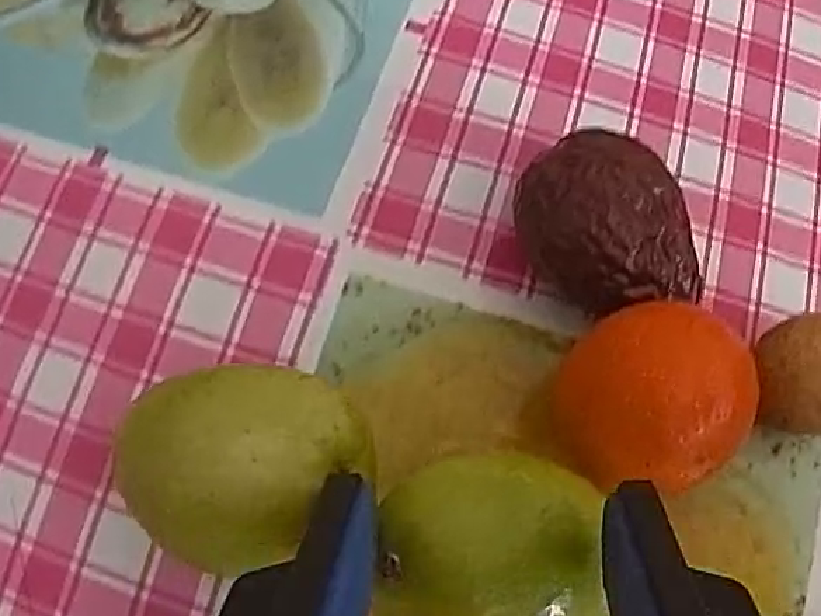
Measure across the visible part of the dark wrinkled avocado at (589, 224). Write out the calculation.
Physical span ≈ 3.6 cm
Opposite edges: (517, 240), (687, 204)
Span in the image = √((687 - 517)² + (240 - 204)²) = 174 px
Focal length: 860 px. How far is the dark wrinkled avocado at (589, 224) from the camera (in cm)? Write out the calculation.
Depth = focal length × physical span / span in the image = 860 × 3.6 / 174 = 17.8 cm
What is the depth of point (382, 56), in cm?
20.7
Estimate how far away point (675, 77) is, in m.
0.22
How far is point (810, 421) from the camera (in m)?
0.17
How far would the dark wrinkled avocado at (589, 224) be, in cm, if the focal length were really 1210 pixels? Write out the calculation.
Depth = focal length × physical span / span in the image = 1210 × 3.6 / 174 = 25.0 cm
